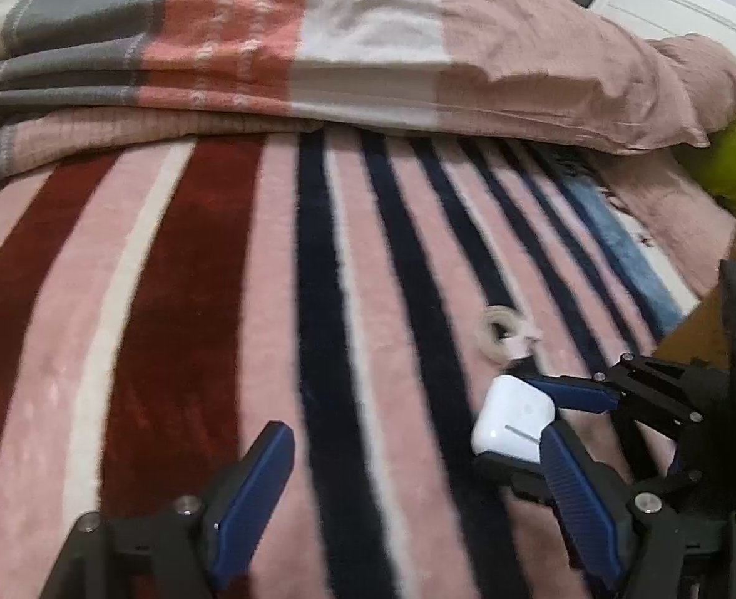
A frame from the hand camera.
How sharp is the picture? The picture is a bit soft and grainy, with some blur on the small objects.
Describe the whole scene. A plush blanket with pink, dark red, navy and cream stripes is spread out, with folded bedding in grey, orange, white and pink across the top. A white earbud case sits at a black gripper on the right, near a small pale ring-shaped roll. Two black gripper fingers with blue pads reach in from the bottom of the view.
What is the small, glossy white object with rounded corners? An earbud case
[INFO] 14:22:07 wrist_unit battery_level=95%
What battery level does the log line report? The log line reports a battery level of 95%.
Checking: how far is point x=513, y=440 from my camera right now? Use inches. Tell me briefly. 6.8 inches.
